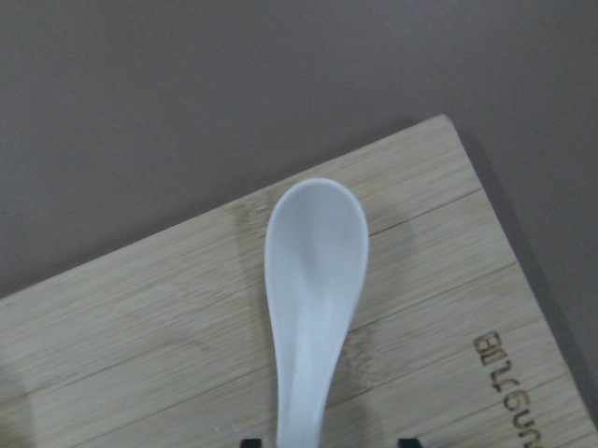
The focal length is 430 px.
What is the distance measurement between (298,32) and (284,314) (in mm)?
122

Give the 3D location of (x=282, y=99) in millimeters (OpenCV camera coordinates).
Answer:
(-7, -55, 189)

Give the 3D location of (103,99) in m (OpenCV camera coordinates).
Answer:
(-0.086, -0.056, 0.191)

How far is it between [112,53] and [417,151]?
5.50 inches

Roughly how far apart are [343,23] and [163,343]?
154mm

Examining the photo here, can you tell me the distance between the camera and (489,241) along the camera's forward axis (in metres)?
0.168

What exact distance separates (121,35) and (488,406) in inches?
8.50

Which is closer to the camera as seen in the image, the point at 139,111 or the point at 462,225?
the point at 462,225

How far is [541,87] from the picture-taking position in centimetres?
18.6

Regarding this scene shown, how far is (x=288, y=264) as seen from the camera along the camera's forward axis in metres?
0.160

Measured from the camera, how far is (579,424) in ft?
0.525

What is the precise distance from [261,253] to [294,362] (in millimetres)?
43

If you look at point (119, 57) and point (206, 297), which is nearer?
point (206, 297)

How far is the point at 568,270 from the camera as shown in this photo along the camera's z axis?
7.06 inches

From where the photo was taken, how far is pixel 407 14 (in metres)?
0.191

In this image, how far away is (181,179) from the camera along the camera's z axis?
0.611 ft

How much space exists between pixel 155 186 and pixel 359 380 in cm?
11.5

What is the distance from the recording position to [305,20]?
7.56 inches

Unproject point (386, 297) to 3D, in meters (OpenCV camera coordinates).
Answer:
(0.033, 0.027, 0.167)

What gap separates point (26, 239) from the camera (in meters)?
0.185

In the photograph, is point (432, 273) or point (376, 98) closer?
point (432, 273)
